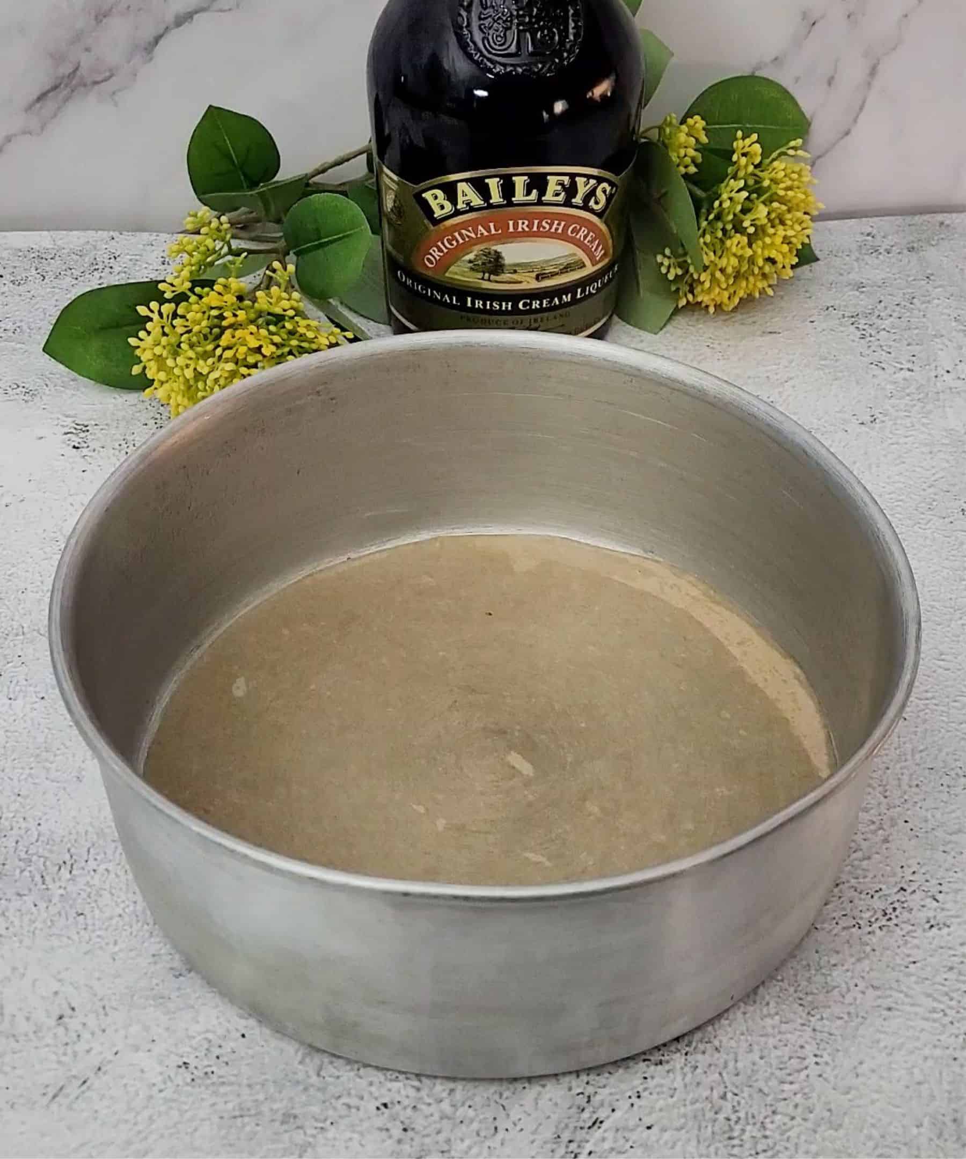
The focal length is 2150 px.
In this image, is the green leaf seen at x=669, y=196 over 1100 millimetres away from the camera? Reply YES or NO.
NO

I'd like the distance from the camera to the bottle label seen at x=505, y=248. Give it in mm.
Somewhere near 634 millimetres.

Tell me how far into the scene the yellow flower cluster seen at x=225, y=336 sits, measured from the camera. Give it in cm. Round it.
Roughly 63 centimetres.

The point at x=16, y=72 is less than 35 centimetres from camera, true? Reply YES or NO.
NO

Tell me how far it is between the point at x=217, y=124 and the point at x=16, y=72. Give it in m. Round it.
About 0.08 metres.

